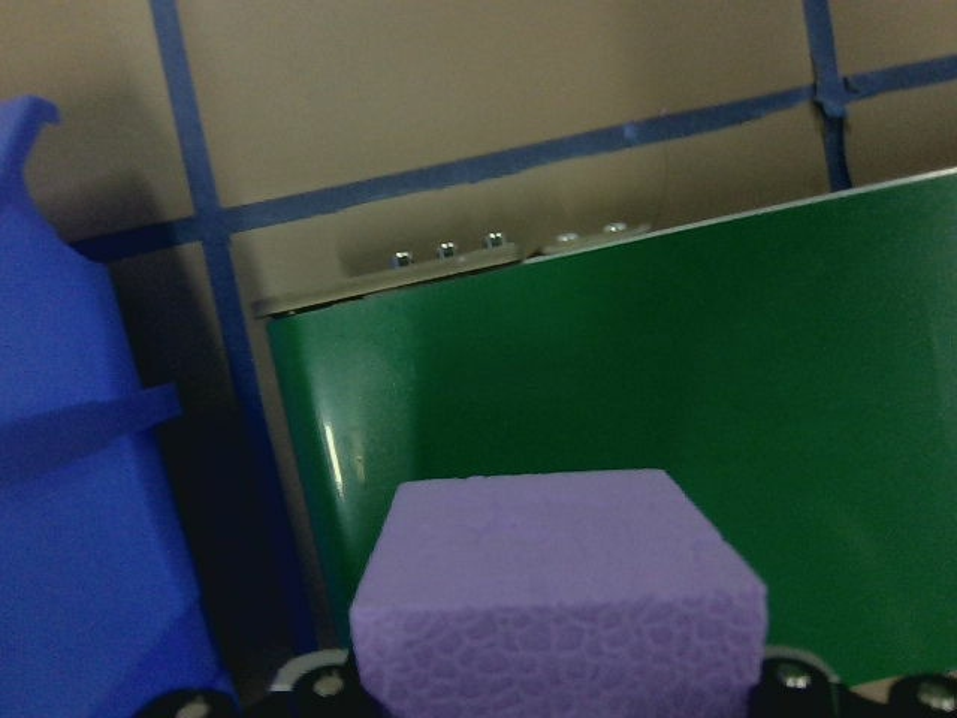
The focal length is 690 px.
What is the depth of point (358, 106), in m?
0.267
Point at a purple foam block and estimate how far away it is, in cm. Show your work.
Pixel: (557, 594)
Edges: (358, 593), (764, 593)
Span in pixels = 764 - 358 = 406 px
Real span ≈ 6.1 cm
Distance = focal length * real span / span in pixels = 690 * 6.1 / 406 = 10.4 cm
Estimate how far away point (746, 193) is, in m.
0.269
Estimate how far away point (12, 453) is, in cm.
17.9
